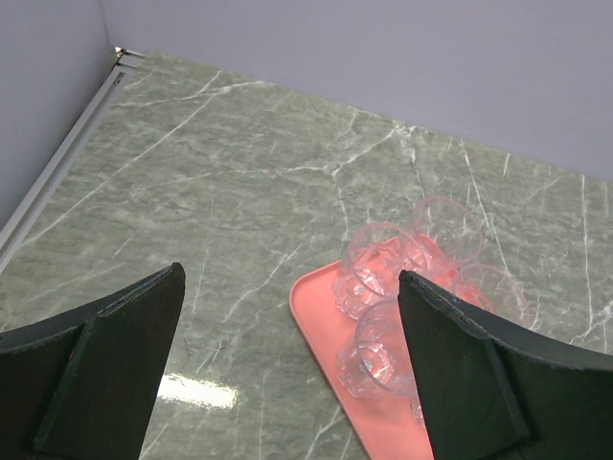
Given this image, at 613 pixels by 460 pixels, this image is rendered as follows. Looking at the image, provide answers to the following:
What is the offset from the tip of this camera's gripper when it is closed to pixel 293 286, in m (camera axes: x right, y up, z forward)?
(-0.007, -0.042, 0.271)

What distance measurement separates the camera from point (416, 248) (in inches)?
19.28

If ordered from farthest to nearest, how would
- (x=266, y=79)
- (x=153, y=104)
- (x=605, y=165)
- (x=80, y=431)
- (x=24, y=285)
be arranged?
(x=605, y=165) > (x=266, y=79) > (x=153, y=104) > (x=24, y=285) > (x=80, y=431)

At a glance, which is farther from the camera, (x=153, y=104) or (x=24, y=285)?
(x=153, y=104)

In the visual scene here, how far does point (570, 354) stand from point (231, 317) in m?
0.359

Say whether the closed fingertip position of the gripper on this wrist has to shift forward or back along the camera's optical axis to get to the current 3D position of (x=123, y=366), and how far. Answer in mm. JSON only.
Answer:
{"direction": "back", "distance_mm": 48}

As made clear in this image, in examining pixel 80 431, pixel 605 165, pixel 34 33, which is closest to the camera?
pixel 80 431

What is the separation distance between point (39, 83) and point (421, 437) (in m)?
0.585

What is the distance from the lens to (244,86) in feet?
1.939

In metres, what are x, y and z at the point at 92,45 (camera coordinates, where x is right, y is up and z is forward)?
(-0.306, 0.269, 0.534)

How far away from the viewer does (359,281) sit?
0.438 m

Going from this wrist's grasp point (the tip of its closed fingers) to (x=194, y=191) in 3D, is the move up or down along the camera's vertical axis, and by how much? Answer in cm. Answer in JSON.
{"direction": "up", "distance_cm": 6.9}

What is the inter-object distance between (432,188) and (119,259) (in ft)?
1.432

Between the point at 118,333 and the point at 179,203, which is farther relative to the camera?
the point at 179,203

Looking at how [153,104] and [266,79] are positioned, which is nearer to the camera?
[153,104]

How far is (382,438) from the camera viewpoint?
1.205ft

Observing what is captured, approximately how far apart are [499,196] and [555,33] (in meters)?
0.231

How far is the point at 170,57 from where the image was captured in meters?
0.591

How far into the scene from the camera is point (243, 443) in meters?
0.341

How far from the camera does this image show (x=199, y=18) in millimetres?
540

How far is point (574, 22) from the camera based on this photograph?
478 mm

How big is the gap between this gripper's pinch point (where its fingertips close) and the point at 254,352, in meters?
0.263

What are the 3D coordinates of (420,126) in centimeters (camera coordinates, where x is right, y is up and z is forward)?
(19.6, 18.2, 63.8)

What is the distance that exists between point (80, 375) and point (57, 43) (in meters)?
0.529

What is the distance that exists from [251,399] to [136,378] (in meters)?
0.280

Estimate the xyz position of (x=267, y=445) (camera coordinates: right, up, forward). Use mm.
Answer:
(-35, -197, 345)

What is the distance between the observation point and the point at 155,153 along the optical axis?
19.16 inches
